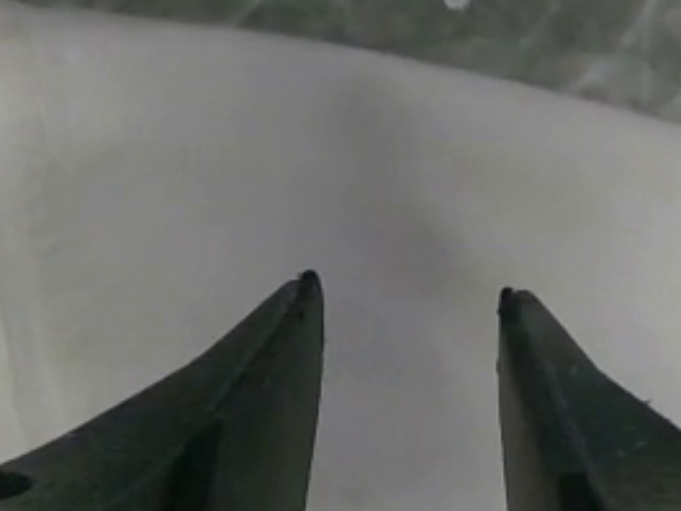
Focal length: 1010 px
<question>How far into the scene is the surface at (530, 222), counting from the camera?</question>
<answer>around 19.9 cm</answer>
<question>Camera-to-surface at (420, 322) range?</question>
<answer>around 19.9 cm</answer>
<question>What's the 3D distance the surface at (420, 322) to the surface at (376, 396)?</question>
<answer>around 1.7 cm</answer>
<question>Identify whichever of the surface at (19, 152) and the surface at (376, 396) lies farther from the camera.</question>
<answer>the surface at (376, 396)</answer>
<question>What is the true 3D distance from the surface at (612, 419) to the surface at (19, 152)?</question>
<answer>around 10.7 cm</answer>
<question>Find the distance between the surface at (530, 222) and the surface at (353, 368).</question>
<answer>around 4.5 cm</answer>
